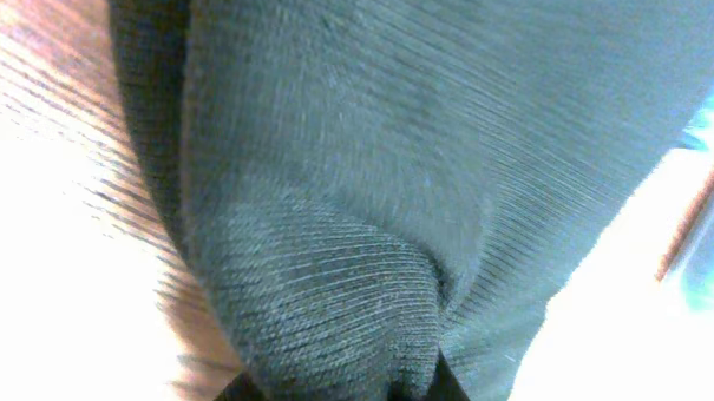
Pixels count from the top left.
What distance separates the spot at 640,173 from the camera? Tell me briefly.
Approximately 21.5 cm.
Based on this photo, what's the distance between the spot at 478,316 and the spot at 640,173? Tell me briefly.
My estimate is 13.2 cm.
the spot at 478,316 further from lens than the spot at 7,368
yes
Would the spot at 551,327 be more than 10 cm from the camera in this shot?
yes
